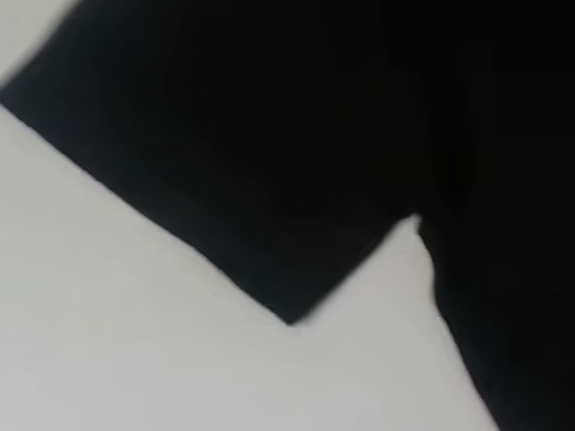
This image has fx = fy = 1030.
1. What distance is the spot at pixel [368, 367] from the camera at, in cm? A rough figure will do.
40 centimetres
2. camera to the spot at pixel [168, 92] distance pls
Use cm. A rough figure will do.
46 centimetres
3. Work out how far the spot at pixel [287, 165] is from the camera's viewpoint. Use cm. A rough figure will do.
44 centimetres
4. Estimate depth: the spot at pixel [407, 280]. Use cm. A rough figure will do.
41 centimetres
5. How far is the spot at pixel [287, 165] away from the spot at pixel [407, 280], in cm? A rough figure will do.
7 centimetres
6. Give me the depth of the spot at pixel [372, 414]. Use cm. A rough figure will do.
39 centimetres
7. Is it more than 20 centimetres from the camera to the spot at pixel [231, 391]? Yes or no?
yes
8. How far into the scene is the spot at pixel [541, 241], counting from the camera, in cm? A rough figure will do.
41 centimetres
